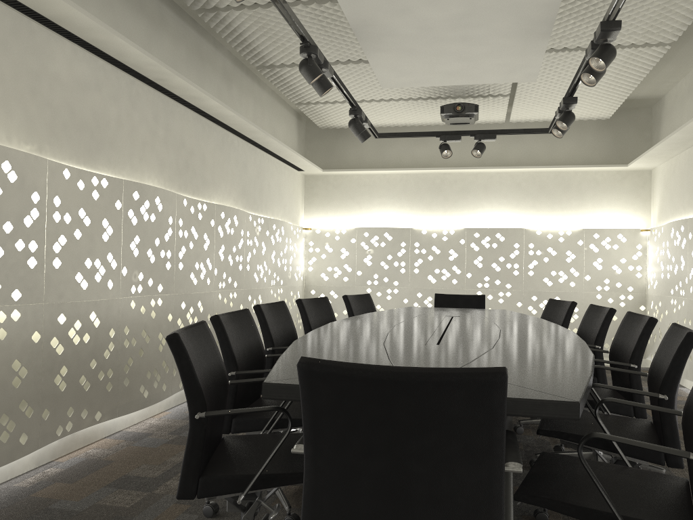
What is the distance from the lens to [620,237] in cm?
621

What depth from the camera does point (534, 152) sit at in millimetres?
6411

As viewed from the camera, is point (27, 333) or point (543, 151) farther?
point (543, 151)

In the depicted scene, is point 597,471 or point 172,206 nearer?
point 597,471

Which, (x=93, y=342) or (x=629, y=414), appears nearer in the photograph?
(x=629, y=414)

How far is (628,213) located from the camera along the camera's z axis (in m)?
6.20

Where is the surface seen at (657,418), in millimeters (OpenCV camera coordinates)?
(1146, 585, 2212)

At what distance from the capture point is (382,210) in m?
6.75

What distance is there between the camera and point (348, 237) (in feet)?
21.9

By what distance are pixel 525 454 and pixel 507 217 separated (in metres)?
3.75

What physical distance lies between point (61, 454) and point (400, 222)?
448 centimetres

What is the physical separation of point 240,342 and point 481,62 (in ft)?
7.13

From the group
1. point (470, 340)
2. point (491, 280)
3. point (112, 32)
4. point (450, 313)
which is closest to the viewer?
point (470, 340)

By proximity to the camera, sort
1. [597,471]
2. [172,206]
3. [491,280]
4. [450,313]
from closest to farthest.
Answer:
[597,471]
[172,206]
[450,313]
[491,280]

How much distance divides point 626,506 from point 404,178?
5.47 m

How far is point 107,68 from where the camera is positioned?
128 inches

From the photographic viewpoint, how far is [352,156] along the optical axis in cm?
683

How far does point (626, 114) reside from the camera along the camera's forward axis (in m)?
6.22

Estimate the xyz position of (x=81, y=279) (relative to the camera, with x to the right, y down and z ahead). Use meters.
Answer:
(-1.30, 0.10, 2.93)

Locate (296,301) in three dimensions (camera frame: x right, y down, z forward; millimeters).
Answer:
(-301, 252, 3635)

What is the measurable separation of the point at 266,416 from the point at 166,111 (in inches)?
93.8

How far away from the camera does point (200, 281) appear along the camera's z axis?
4.20 m

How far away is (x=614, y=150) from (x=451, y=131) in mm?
2310
